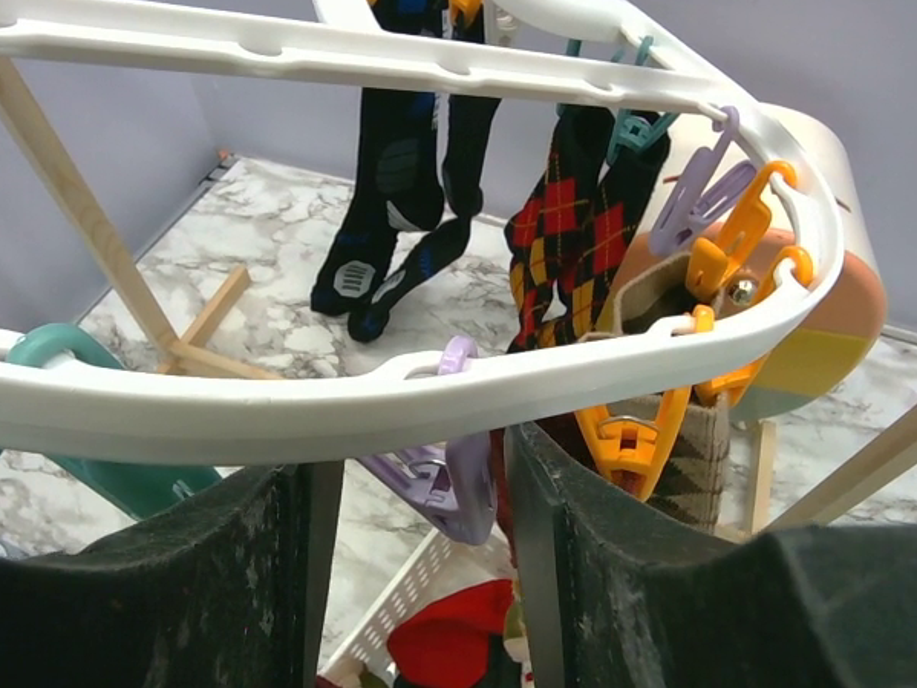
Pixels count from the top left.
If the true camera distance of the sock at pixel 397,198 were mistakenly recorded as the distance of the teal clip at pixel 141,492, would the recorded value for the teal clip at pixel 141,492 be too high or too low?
Too high
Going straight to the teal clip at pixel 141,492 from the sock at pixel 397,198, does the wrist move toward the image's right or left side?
Left
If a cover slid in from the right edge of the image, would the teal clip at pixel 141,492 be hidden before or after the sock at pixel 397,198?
After
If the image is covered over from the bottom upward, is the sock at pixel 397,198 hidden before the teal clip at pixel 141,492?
No
